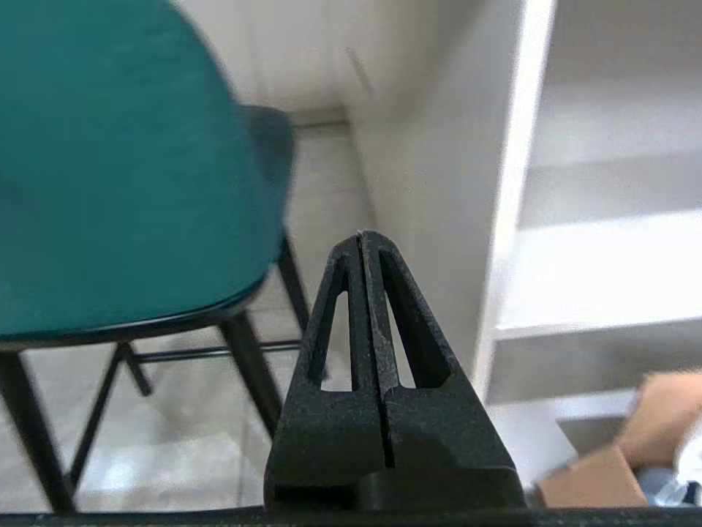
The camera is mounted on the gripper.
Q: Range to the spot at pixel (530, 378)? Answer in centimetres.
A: 88.6 centimetres
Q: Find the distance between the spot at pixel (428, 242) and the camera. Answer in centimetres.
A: 70.3 centimetres
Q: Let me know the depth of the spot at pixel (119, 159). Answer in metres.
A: 0.296 metres
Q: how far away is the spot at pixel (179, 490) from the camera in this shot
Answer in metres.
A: 0.866 metres
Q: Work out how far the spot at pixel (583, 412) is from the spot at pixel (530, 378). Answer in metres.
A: 0.101 metres
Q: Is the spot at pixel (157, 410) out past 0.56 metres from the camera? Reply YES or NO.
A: YES
